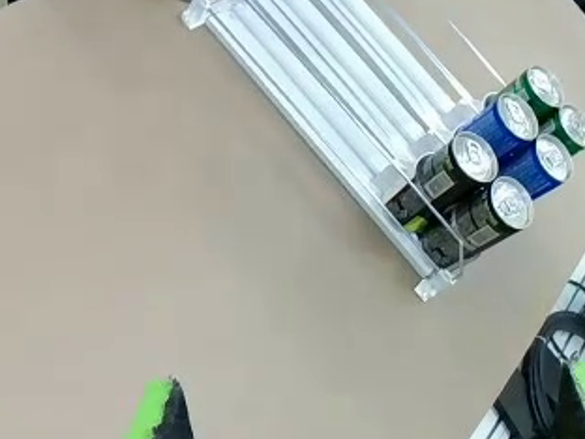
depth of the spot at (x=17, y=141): 537 mm
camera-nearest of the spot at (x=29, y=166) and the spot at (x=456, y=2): the spot at (x=29, y=166)
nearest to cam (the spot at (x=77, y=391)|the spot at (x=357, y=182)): the spot at (x=77, y=391)
